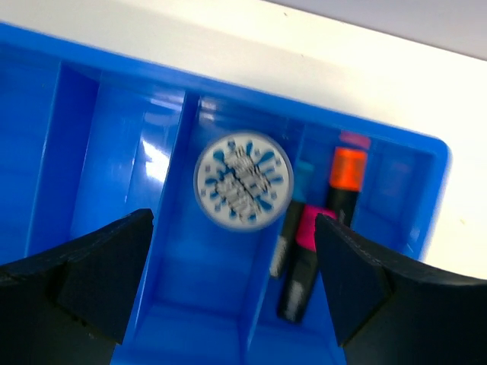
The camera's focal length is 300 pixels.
Input: What width must the gripper clear to close on the round blue-white disc? (in cm) Number only.
Output: 6.1
Input: How far away does the round blue-white disc sit from the point where this was shot? (in cm) Number only.
Output: 18.7
Input: From this vantage point, how far off is the tray? (in cm) Number only.
Output: 24.8
